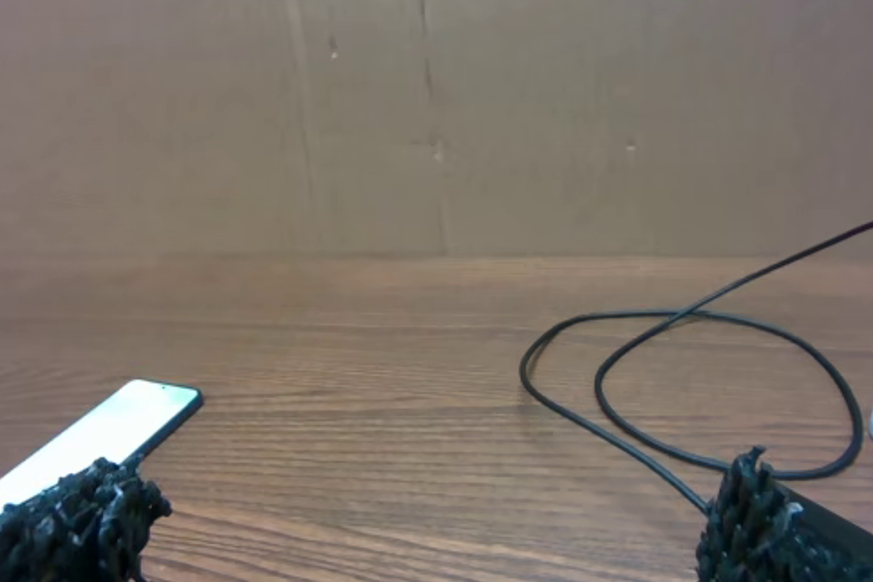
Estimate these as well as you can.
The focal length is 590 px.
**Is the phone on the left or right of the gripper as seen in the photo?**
left

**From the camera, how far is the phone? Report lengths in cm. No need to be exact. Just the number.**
41

